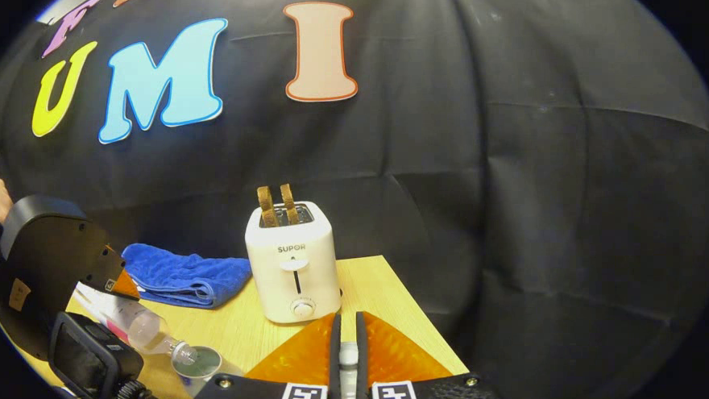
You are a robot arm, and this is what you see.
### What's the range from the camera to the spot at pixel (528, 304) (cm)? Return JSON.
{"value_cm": 38.1}

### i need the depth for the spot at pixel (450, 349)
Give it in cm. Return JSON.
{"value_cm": 27.1}

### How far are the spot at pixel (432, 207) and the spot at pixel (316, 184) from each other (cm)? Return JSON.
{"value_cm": 27.4}

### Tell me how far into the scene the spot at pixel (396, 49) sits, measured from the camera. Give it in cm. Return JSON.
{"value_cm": 53.7}

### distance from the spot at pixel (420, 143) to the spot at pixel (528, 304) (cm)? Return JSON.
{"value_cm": 45.7}

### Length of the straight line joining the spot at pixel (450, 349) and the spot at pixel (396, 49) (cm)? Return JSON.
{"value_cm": 70.2}

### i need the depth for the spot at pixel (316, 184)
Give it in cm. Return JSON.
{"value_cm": 57.1}

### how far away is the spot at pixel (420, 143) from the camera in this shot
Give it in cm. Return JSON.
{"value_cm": 56.4}

